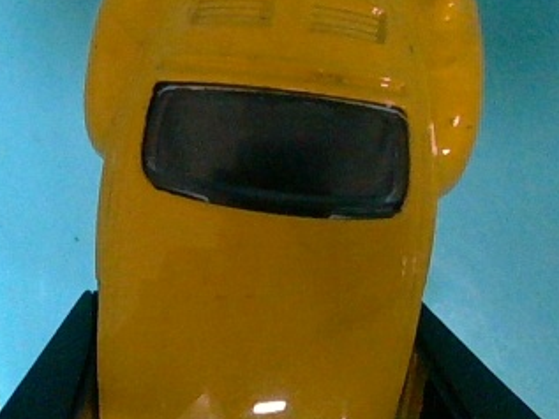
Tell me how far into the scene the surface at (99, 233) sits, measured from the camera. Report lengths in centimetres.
7.7
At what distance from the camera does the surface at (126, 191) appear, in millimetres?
74
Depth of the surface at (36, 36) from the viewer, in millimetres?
155
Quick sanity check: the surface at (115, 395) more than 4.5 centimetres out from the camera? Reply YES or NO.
YES
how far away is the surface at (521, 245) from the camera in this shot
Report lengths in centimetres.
16.0
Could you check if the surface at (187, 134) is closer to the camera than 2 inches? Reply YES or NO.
NO
